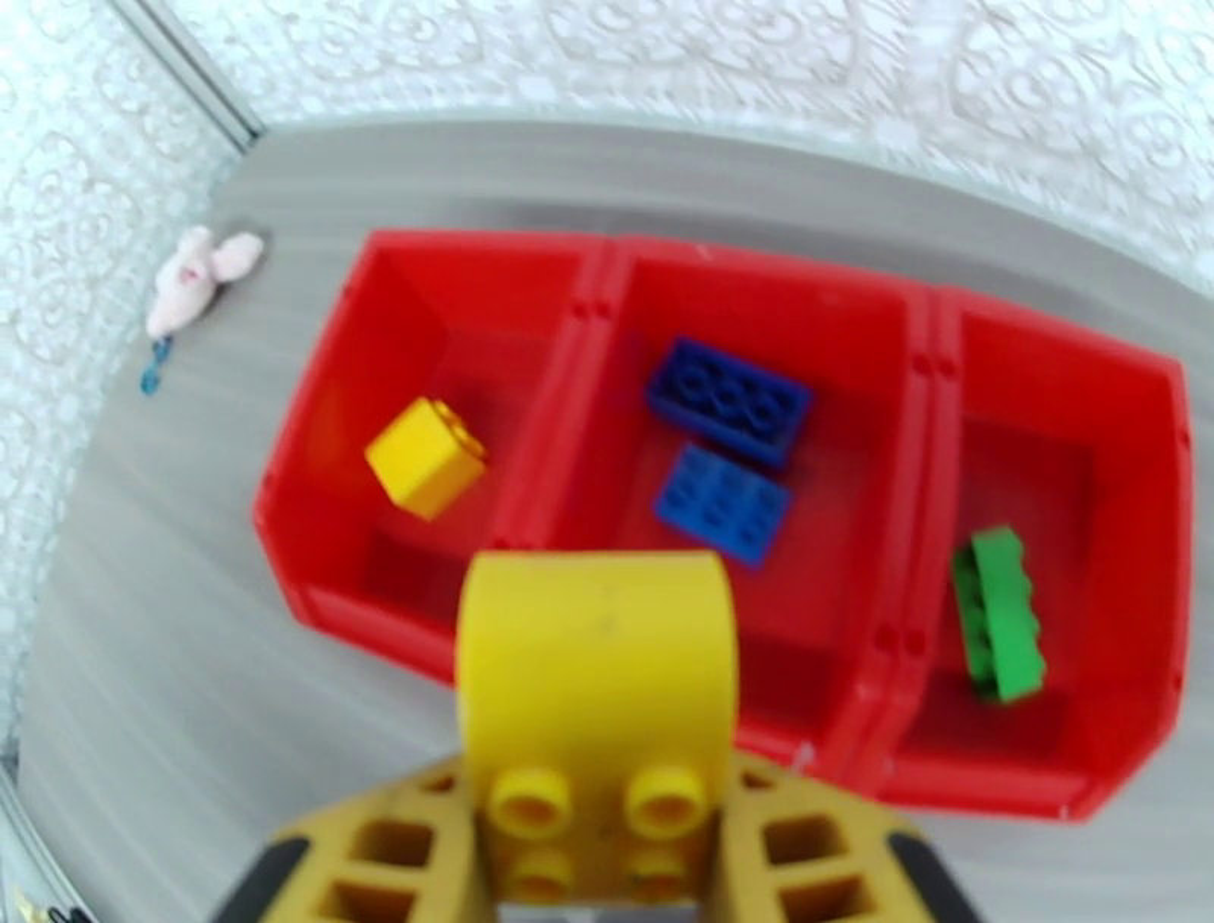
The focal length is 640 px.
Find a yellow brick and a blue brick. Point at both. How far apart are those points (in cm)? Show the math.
Yellow brick: at (424, 459), depth ≈ 27.0 cm
Blue brick: at (748, 409), depth ≈ 25.3 cm
Offset across the image ≈ 13.8 cm
Depth offset = 27.0 - 25.3 = 1.7 cm
Straight-line distance = √(offset across the image² + depth offset²) = √(13.8² + 1.7²) = 13.9 cm
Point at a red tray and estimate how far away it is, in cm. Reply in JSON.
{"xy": [1005, 441], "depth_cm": 24.3}
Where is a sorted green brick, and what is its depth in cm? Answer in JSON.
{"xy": [1000, 629], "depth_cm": 19.2}
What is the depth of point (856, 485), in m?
0.254
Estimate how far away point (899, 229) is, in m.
0.292
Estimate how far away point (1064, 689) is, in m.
0.202
